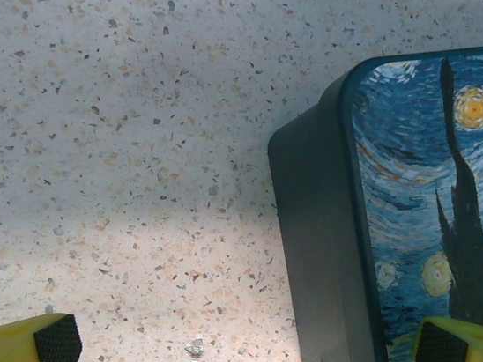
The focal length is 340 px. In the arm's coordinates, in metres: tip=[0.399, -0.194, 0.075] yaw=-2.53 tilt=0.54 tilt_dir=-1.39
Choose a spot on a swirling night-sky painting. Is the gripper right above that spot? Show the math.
Swirling night-sky painting: at (438, 121)
Going straight down, the gripper lands at: (211, 285)
Offset right in the image ≈ 0.051 m
Offset up in the image ≈ 0.057 m
Image right, in the arm's axes = (cos(yaw), sin(yaw)) = (cos(-2.53), sin(-2.53)) = (-0.819, -0.574)
Image up, in the arm's axes = (-sin(yaw), cos(yaw)) = (0.574, -0.819)
Move = offset right × image right + offset up × image up = 0.051 × (-0.819, -0.574) + 0.057 × (0.574, -0.819) = (-0.009, -0.076) m
New position = tip + move = (0.399, -0.194) + (-0.009, -0.076) = (0.390, -0.270) m
Length of the move = √((-0.009)² + (-0.076)²) = 0.077 m
Lined up (within 0.02 m)? 0.077 ≥ 0.02, so no
